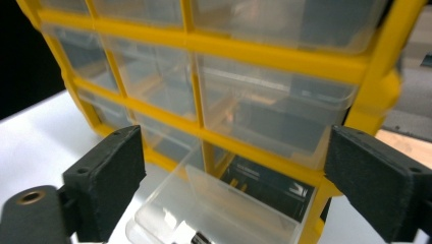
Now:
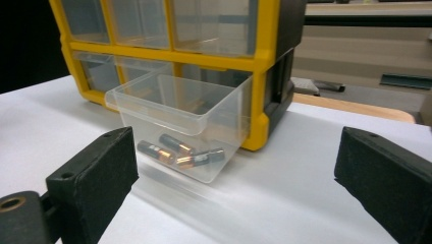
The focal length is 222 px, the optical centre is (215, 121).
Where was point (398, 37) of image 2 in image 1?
out of view
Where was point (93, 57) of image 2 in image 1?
[101, 102]
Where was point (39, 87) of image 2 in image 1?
[46, 106]
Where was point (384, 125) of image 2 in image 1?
out of view
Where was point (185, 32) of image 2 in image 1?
[221, 113]
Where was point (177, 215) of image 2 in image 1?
out of view
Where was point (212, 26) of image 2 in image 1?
[260, 120]
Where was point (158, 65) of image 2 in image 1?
[183, 137]
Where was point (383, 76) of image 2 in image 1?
[427, 57]
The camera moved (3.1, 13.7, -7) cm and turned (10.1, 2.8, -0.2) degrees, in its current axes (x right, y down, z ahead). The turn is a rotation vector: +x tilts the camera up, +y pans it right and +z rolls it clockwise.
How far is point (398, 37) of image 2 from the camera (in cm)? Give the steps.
Match in image 1: out of view, so can't triangulate
Depth by eye ≈ 108.1 cm
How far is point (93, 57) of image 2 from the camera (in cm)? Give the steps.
Match in image 1: (101, 102)
Lens distortion: small
Corrected for the turn = (101, 102) rotated by (-10.1, -2.8, 0.2) degrees = (87, 141)
Shift in y = 141 - 57 = 84 px
Pixels from centre = 141 - 121 = 20 px
Depth = (focal length * move down - pixels from centre * move ahead) / shift = (222 * 13.7 - 20 * (-7)) / 84 = (3041.4 - (-140)) / 84 = 3181.4 / 84 = 37.9 cm
